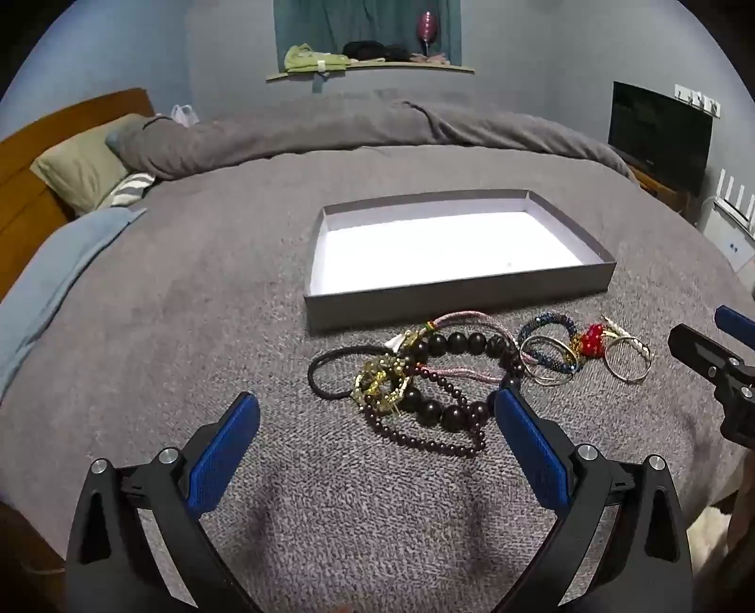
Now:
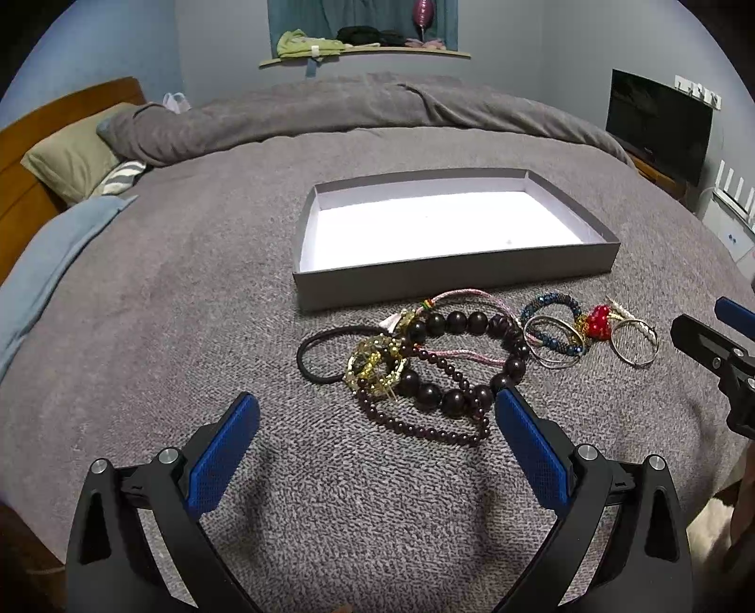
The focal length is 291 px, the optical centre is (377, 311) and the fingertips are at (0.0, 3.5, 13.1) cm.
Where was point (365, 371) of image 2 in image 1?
[372, 388]
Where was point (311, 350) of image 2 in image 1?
[321, 368]
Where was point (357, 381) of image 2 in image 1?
[364, 397]
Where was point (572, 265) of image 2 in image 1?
[569, 286]
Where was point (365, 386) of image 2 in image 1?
[371, 402]
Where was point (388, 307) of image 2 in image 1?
[393, 328]
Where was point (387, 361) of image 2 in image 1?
[391, 379]
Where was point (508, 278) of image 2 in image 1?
[507, 299]
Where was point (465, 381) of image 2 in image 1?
[463, 398]
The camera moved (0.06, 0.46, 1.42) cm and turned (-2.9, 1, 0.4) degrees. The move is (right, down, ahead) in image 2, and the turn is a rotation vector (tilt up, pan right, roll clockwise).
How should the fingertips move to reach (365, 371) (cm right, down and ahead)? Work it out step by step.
Match in image 1: (372, 388)
Lens distortion: small
Corrected for the turn = (372, 388) rotated by (2.9, -1, -0.4) degrees = (367, 373)
Parallax in x = 367 - 365 = 2 px, too small to triangulate
Depth by eye ≈ 15.4 cm
Right of the camera = (x - centre x) · depth / focal length = (365 - 377) · 15.4 / 291 = -0.6 cm
Down from the camera = (y - centre y) · depth / focal length = (371 - 311) · 15.4 / 291 = 3.2 cm
Offset = (right, down, depth) - fingertips = (-0.6, 3.2, 15.4) - (0.0, 3.5, 13.1) = (-0.6, -0.3, 2.3) cm
Would closing now pinch that exact spot? no
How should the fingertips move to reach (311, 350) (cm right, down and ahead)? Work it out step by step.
Match in image 1: (321, 368)
Lens distortion: small
Corrected for the turn = (321, 368) rotated by (2.9, -1, -0.4) degrees = (317, 353)
Parallax in x = 317 - 311 = 6 px, too small to triangulate
Depth by eye ≈ 18.6 cm
Right of the camera = (x - centre x) · depth / focal length = (311 - 377) · 18.6 / 291 = -4.2 cm
Down from the camera = (y - centre y) · depth / focal length = (350 - 311) · 18.6 / 291 = 2.5 cm
Offset = (right, down, depth) - fingertips = (-4.2, 2.5, 18.6) - (0.0, 3.5, 13.1) = (-4.2, -1.0, 5.5) cm
Would closing now pinch that exact spot? no
